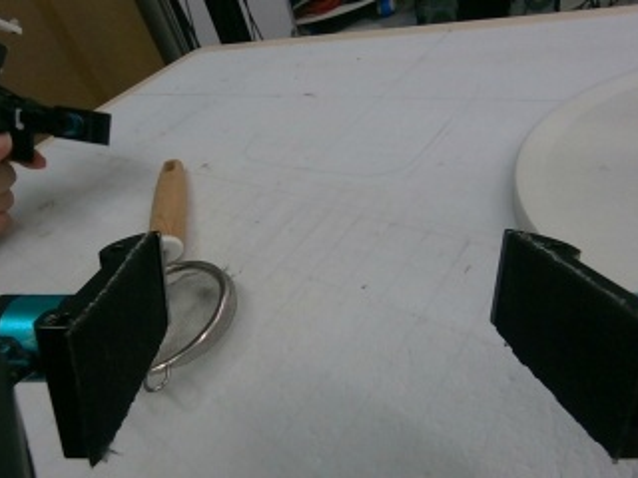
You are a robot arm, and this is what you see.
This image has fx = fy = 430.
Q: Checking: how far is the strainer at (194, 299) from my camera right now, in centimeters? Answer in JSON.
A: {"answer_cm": 22}
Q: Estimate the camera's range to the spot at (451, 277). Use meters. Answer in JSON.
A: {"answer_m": 0.19}
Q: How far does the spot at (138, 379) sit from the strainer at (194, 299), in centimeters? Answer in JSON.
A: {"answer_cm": 14}
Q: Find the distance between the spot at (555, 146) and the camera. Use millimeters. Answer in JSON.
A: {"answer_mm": 217}
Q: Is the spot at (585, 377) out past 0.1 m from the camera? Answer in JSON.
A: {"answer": false}
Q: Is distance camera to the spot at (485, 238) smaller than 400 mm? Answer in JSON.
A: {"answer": true}
